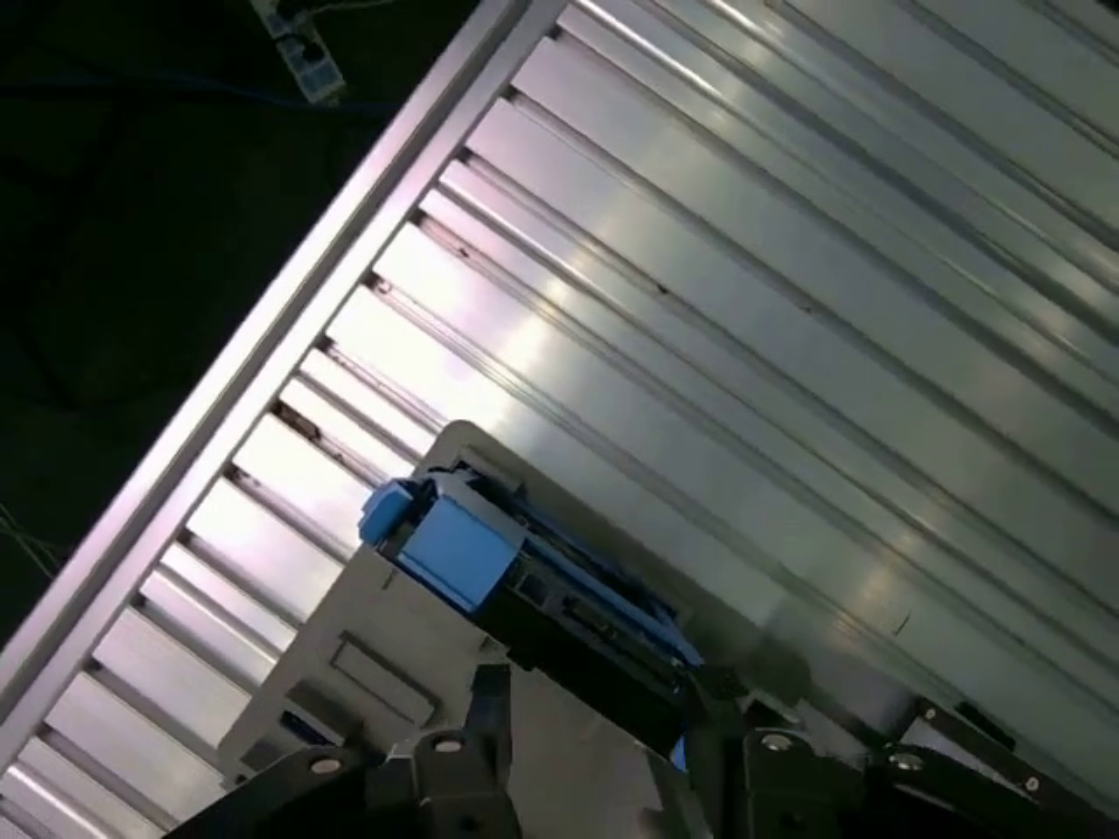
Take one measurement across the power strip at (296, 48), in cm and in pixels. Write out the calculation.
Real size ~ 7.5 cm
Edges: (281, 57), (319, 35)
Apparent size = sqrt((319 - 281)**2 + (57 - 35)**2) = 44 px
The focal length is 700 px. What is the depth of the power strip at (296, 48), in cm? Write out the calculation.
Depth = focal length * real size / apparent size = 700 * 7.5 / 44 = 119.3 cm
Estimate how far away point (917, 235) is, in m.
0.35
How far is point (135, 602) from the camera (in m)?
0.35
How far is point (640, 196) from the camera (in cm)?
35.5
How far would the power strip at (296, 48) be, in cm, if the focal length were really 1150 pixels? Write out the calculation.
Depth = focal length * real size / apparent size = 1150 * 7.5 / 44 = 196.0 cm
